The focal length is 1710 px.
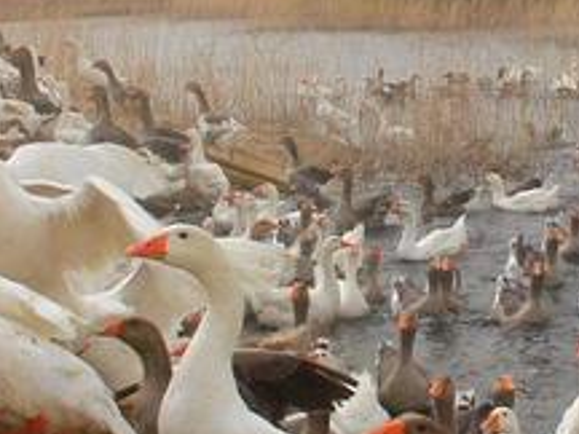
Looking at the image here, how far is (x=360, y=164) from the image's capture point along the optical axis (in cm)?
1972

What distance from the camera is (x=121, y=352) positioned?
7380 mm

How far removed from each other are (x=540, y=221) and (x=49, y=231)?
1105cm

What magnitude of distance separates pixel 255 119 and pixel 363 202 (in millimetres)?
4950

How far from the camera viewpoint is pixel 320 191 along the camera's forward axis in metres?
17.7

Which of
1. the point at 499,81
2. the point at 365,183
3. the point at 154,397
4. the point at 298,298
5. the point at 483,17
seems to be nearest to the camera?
the point at 154,397

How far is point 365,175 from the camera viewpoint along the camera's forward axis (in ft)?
64.4

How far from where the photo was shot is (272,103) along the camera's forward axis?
72.4 ft

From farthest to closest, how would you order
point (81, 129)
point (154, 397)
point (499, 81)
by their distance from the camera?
point (499, 81), point (81, 129), point (154, 397)

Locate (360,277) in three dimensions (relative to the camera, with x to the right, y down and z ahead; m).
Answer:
(0.60, 0.51, 14.55)

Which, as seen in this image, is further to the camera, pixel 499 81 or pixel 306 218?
pixel 499 81

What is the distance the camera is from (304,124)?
21473 mm

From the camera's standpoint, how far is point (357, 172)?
19.6 metres

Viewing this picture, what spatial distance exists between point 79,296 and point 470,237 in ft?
32.2

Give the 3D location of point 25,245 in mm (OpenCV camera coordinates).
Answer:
(-1095, 116, 7050)

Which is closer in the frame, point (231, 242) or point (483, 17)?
point (231, 242)

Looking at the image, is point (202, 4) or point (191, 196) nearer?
point (191, 196)

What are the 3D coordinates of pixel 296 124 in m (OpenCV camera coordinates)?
(0.08, -1.16, 21.61)

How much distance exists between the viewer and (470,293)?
48.1 ft

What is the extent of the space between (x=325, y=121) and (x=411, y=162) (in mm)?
1759

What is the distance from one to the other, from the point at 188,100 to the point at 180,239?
1476 cm

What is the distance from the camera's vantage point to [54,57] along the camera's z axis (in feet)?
78.5

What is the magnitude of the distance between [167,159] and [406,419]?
1093 centimetres
